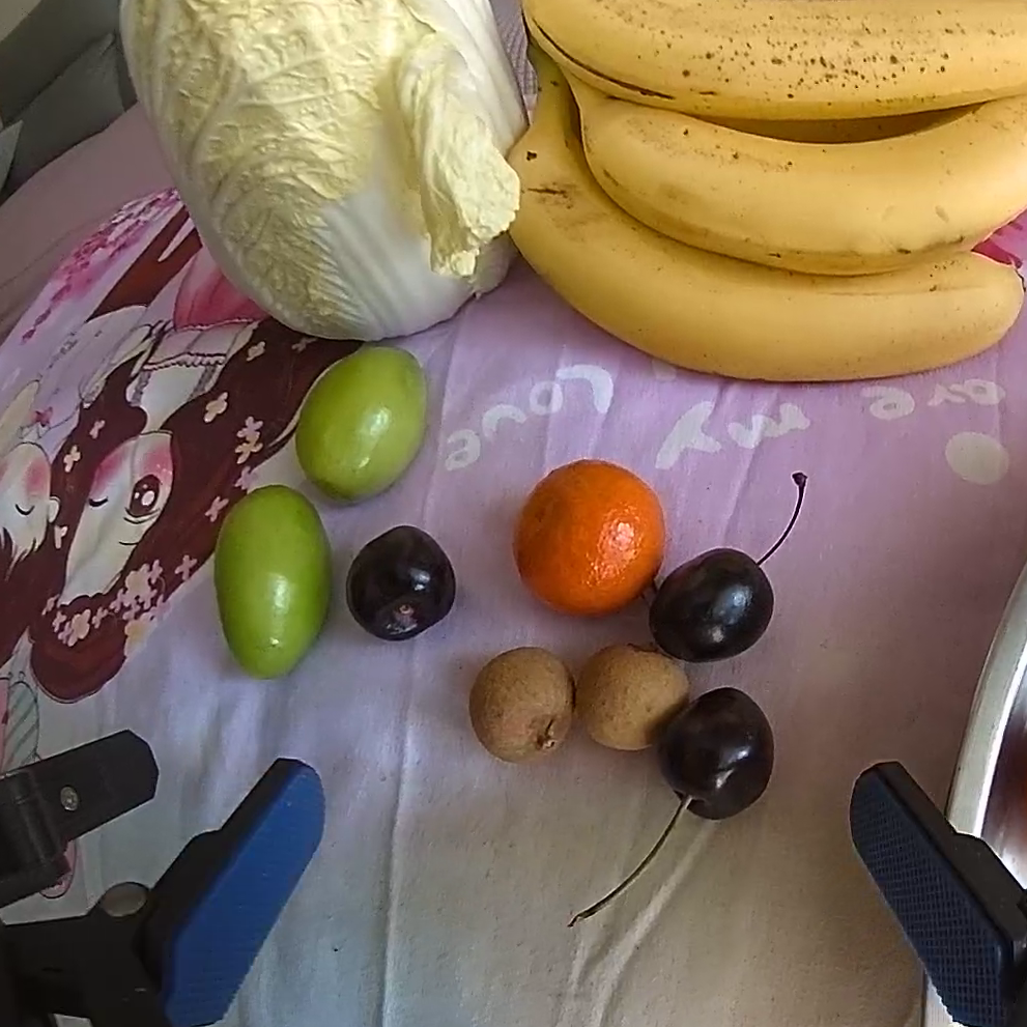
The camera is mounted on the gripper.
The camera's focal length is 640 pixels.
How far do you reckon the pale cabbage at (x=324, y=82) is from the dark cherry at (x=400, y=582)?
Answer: around 0.122 meters
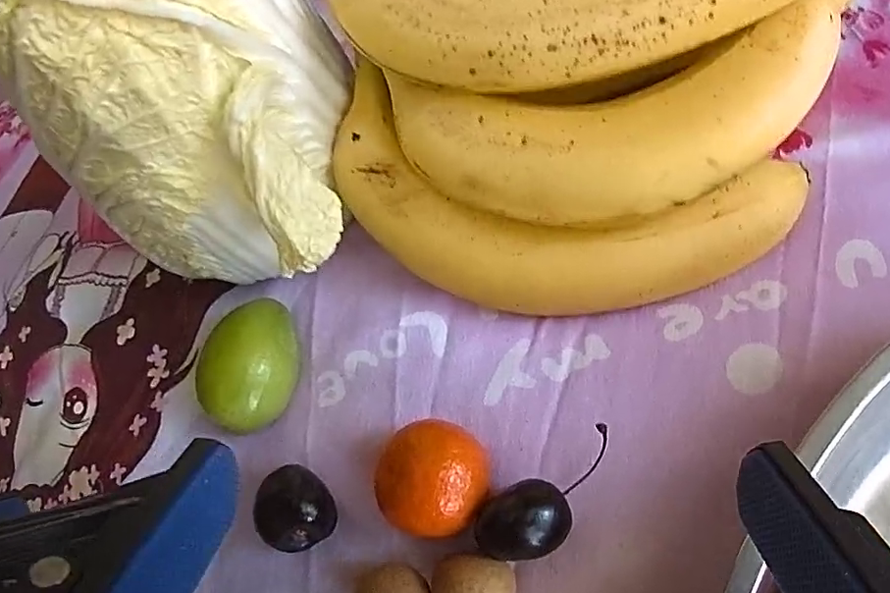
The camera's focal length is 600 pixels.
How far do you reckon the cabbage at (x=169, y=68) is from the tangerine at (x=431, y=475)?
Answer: around 0.129 meters
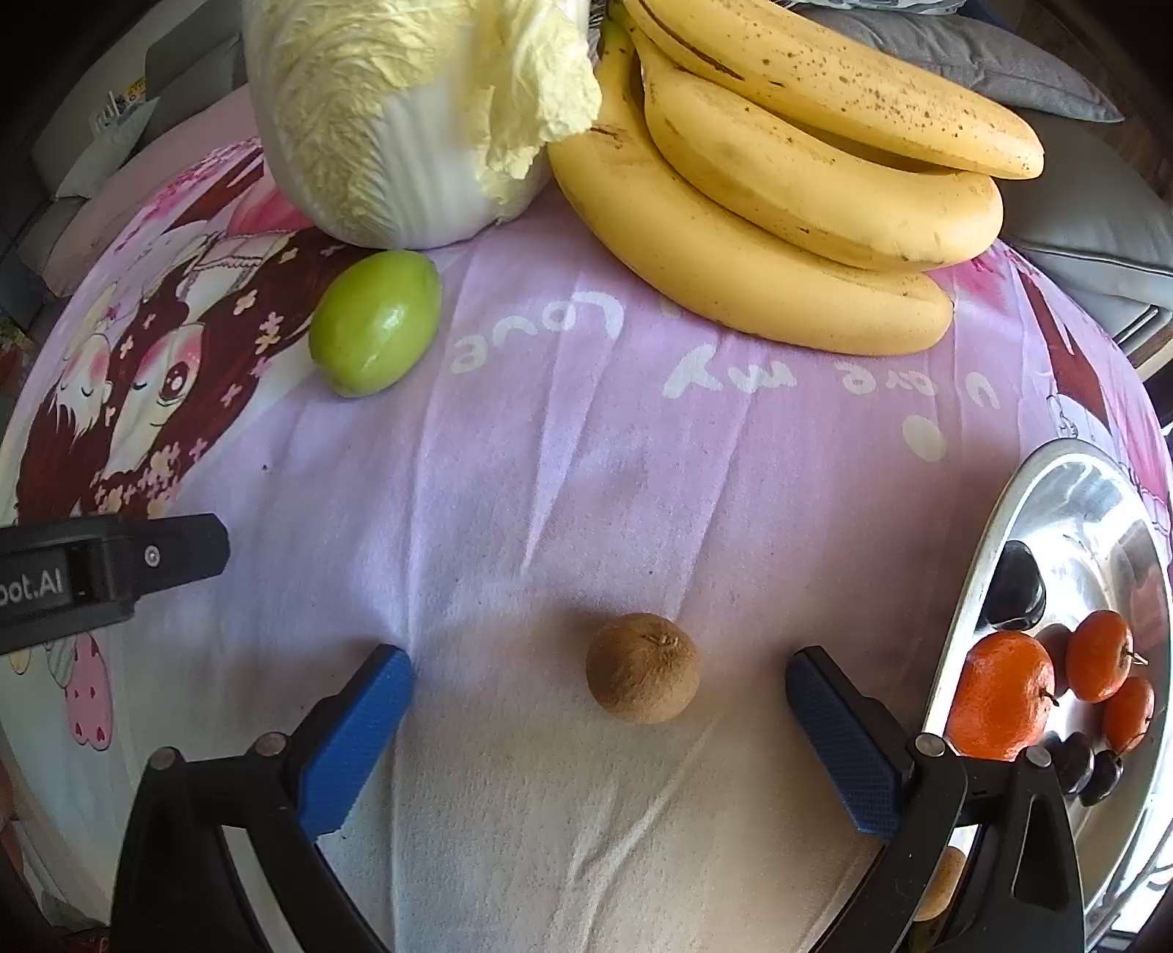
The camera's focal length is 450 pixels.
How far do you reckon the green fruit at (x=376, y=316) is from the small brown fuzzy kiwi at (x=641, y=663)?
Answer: around 0.112 meters
